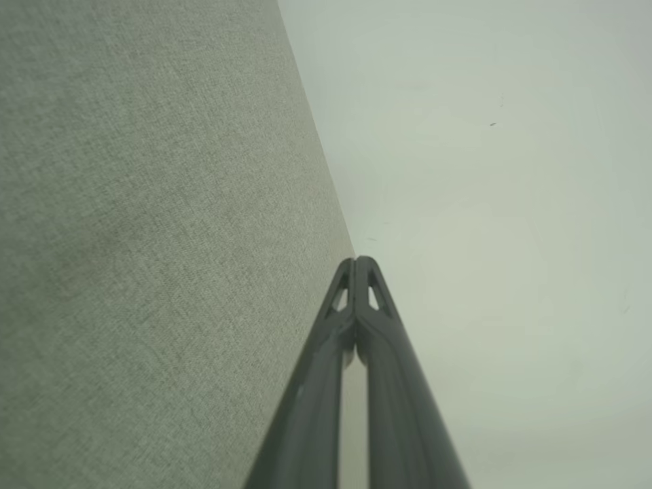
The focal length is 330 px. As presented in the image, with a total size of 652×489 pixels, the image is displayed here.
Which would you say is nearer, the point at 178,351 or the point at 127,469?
the point at 127,469

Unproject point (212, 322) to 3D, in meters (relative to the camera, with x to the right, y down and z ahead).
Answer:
(-0.066, 0.046, 0.198)

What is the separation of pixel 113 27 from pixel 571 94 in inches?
20.29

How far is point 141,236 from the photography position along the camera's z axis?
16.6 centimetres

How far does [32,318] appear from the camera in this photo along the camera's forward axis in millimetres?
122

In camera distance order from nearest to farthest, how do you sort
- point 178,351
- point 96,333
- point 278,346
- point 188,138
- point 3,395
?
1. point 3,395
2. point 96,333
3. point 178,351
4. point 188,138
5. point 278,346

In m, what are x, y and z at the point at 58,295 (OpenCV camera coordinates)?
(-0.103, 0.020, 0.131)

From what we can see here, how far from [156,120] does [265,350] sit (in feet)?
0.528

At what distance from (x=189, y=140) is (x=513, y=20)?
44.7cm

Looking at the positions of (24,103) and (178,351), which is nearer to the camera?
(24,103)

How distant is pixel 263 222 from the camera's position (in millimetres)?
265

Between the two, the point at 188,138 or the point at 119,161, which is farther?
the point at 188,138

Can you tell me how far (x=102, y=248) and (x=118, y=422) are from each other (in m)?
0.076

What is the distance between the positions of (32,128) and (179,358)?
0.387ft

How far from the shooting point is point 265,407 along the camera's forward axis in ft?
0.750

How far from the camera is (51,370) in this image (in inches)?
4.93

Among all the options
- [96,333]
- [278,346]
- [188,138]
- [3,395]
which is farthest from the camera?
[278,346]

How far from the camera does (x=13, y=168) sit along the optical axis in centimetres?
12.3

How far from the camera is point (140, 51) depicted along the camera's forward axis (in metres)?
0.184

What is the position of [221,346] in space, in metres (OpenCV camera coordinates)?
(-0.062, 0.062, 0.201)

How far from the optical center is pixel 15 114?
0.126 metres

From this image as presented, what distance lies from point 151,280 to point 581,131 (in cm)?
54.7

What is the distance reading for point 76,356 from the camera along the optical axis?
0.133m
